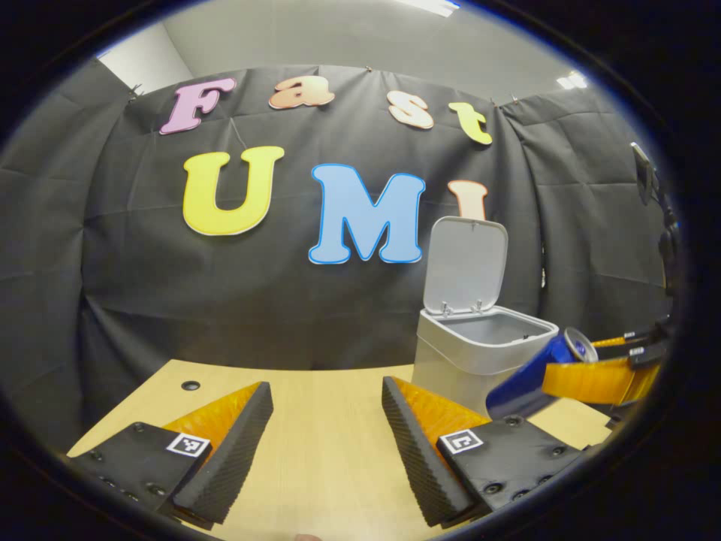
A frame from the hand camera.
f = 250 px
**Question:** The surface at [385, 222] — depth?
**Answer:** Approximately 55.8 cm.

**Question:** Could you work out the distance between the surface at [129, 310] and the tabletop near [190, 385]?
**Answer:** Approximately 31.2 cm.

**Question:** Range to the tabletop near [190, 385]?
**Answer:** Approximately 41.5 cm.

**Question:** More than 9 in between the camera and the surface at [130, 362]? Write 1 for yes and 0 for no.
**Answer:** 1

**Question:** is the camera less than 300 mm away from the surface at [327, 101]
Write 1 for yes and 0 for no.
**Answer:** 0

